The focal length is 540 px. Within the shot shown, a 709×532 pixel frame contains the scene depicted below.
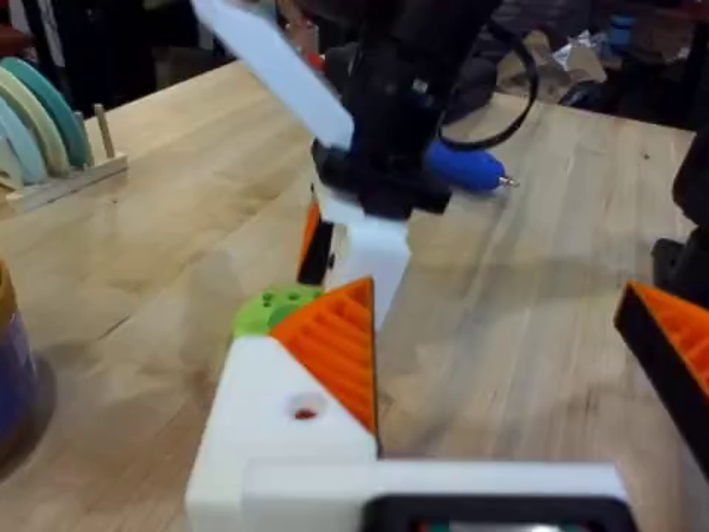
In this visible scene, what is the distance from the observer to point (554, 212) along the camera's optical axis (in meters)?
0.592

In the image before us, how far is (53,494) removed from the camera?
0.976 ft

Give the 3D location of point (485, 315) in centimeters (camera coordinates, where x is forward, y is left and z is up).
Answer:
(44.2, -10.9, -4.1)

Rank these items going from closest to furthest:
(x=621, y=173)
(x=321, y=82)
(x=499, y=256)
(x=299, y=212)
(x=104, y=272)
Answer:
(x=321, y=82), (x=104, y=272), (x=499, y=256), (x=299, y=212), (x=621, y=173)

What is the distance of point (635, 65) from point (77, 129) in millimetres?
1751

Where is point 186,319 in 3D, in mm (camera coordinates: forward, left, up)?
(417, 128, -41)

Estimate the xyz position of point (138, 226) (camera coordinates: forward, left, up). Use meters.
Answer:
(0.518, 0.205, 0.037)

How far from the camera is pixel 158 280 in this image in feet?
1.488

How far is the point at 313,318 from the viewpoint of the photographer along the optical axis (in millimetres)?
154

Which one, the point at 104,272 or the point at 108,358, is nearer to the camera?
the point at 108,358

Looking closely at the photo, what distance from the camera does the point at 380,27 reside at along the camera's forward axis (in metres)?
0.263

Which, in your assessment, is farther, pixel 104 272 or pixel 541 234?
pixel 541 234

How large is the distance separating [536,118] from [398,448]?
65.9 centimetres

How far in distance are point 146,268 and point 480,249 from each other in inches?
12.08

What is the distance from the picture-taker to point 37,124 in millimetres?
503

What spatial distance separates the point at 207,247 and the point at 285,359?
0.387m

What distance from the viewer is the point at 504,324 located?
433mm

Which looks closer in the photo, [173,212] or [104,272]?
[104,272]

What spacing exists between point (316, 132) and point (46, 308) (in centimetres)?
28.0

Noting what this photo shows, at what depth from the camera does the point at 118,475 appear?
309 mm

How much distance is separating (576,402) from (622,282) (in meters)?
0.173

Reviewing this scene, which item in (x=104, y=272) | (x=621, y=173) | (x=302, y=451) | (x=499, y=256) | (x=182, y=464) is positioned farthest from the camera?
(x=621, y=173)

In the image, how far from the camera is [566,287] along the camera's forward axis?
480mm
